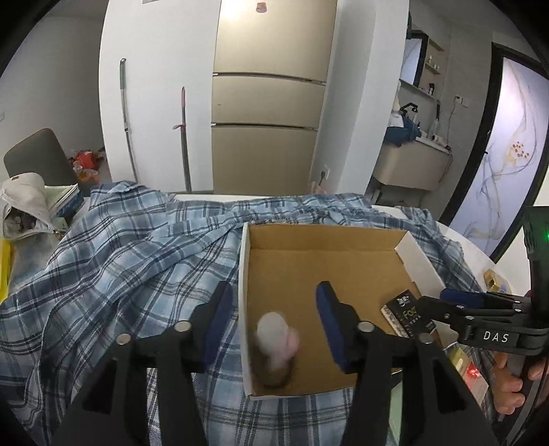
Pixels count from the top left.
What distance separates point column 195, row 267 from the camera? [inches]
9.0 in
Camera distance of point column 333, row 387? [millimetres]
145 mm
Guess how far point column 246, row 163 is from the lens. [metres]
1.025 m
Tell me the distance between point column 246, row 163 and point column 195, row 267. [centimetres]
88.5 cm
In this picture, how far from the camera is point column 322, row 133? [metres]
1.446 m
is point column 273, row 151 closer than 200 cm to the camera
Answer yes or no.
yes
